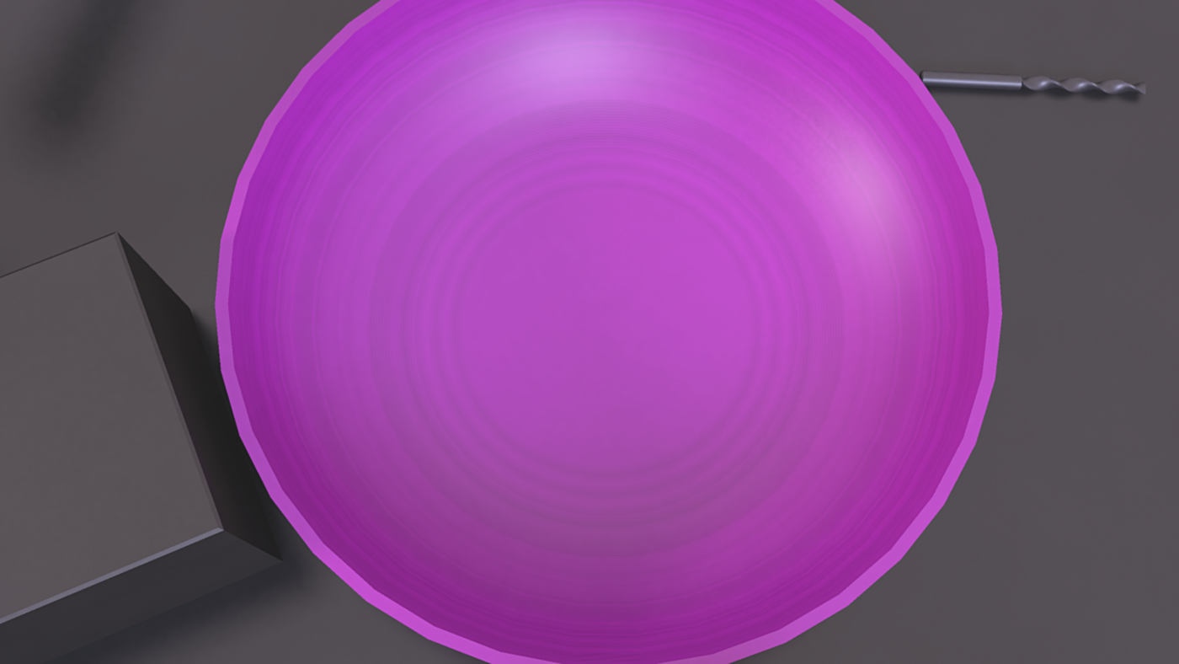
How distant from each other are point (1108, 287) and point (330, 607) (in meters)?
0.223

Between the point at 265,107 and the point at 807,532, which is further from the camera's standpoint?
the point at 265,107

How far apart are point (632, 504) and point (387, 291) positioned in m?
0.085

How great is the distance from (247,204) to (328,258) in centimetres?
3.0

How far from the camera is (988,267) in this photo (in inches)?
12.72

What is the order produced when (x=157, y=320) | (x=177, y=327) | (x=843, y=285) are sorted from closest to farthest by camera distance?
(x=157, y=320), (x=177, y=327), (x=843, y=285)

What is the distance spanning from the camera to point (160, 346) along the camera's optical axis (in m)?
0.303

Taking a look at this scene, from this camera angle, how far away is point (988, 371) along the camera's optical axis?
1.037 ft

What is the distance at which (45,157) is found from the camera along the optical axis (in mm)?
378

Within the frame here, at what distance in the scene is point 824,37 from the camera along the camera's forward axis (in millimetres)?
348

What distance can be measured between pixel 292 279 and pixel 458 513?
7.2 cm

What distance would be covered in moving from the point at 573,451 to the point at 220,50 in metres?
0.154

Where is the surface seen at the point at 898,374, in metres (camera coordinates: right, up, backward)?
(0.077, -0.011, -0.341)

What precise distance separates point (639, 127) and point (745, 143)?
1.15 inches

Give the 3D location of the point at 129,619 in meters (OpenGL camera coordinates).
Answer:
(-0.113, -0.071, -0.335)

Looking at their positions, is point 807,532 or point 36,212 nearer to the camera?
point 807,532

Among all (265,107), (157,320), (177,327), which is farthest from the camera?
(265,107)

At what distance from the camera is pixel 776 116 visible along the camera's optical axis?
36.4 cm

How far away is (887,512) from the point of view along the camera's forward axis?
0.319 meters

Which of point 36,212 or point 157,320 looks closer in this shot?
point 157,320

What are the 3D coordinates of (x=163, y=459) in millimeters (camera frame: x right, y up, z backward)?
(-92, -27, -293)

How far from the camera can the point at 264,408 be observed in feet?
1.055

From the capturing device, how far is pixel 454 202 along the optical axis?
0.369 m
